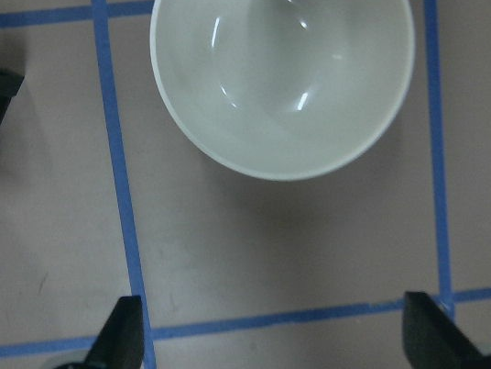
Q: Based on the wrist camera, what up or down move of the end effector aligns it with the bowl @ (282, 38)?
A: 12.1 cm up
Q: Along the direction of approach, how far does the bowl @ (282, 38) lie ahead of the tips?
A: approx. 16.3 cm
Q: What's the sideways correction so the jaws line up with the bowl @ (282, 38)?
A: 1.9 cm to the right
